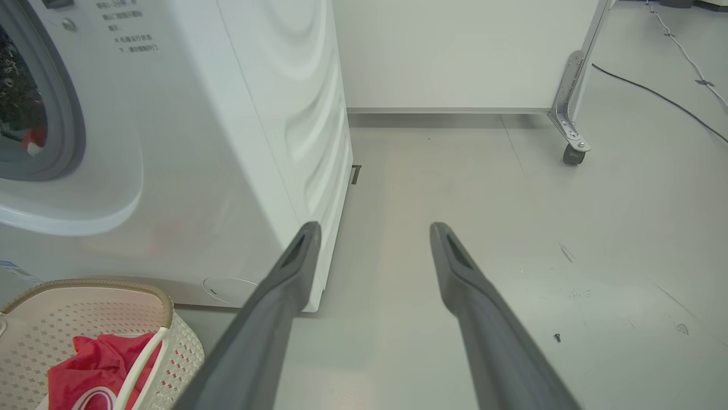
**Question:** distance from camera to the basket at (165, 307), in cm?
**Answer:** 36.4 centimeters

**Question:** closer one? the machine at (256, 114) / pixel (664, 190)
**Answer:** the machine at (256, 114)

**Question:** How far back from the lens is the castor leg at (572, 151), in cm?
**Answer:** 71.4 centimeters

